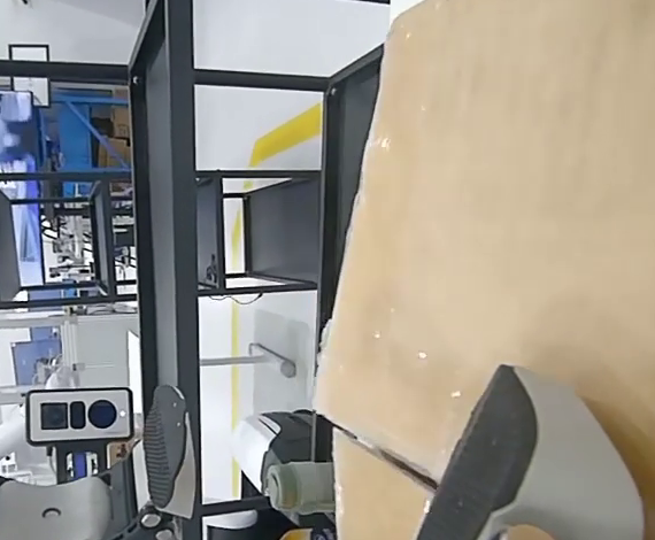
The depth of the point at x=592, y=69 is 114mm.
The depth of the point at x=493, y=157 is 135mm.
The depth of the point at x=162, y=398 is 244mm.
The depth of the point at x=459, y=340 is 142mm.
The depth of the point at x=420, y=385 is 154mm.
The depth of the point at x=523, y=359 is 125mm.
